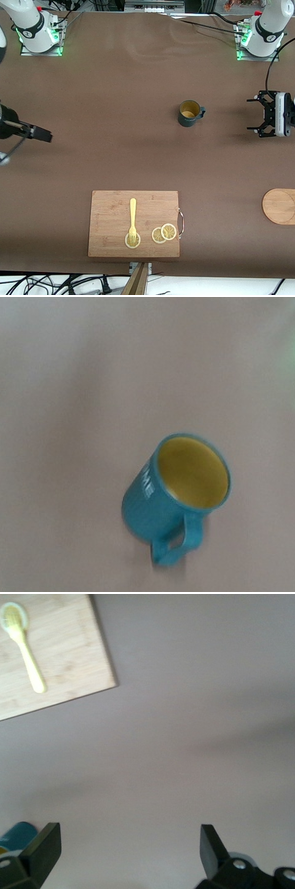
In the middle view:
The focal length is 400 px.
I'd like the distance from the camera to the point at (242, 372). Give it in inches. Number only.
25.4

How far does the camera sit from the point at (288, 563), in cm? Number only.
47.0

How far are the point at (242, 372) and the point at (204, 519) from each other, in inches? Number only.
11.5

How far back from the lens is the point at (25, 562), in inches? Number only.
14.0

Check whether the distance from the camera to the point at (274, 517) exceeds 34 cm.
yes

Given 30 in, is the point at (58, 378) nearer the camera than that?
yes

